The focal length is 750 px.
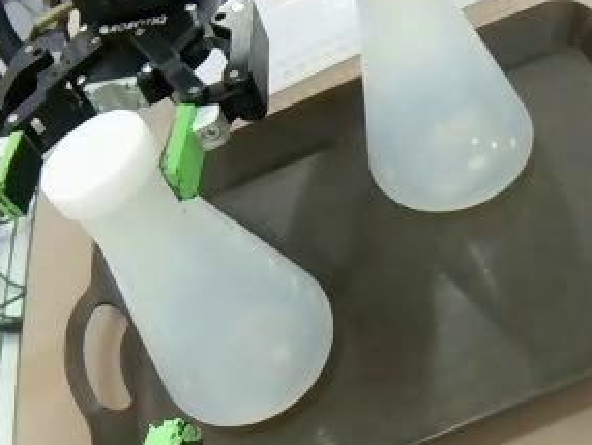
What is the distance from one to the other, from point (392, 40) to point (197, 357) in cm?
18.6

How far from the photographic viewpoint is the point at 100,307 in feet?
1.65

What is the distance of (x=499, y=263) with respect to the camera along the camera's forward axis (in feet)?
1.34

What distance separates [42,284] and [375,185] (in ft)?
0.91

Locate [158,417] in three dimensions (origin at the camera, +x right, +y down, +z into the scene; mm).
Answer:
(-85, 116, 440)

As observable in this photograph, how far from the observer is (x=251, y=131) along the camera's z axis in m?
0.54

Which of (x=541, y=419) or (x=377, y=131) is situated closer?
(x=541, y=419)

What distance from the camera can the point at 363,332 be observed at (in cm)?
41.6

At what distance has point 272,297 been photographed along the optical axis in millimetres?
376

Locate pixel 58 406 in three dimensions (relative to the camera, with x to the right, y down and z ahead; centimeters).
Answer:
(-16.2, 12.1, 48.2)

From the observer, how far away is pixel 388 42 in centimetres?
37.4

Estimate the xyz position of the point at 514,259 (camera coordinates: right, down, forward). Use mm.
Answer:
(121, 20, 405)

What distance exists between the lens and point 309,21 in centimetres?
56.2

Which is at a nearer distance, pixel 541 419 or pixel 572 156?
pixel 541 419

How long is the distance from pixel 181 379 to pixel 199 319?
0.156 feet

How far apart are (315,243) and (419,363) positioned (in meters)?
0.12

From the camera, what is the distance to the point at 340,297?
440 millimetres

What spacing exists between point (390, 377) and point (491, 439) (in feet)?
0.22

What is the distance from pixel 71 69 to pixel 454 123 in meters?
0.20

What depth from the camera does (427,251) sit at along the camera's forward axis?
0.43 metres
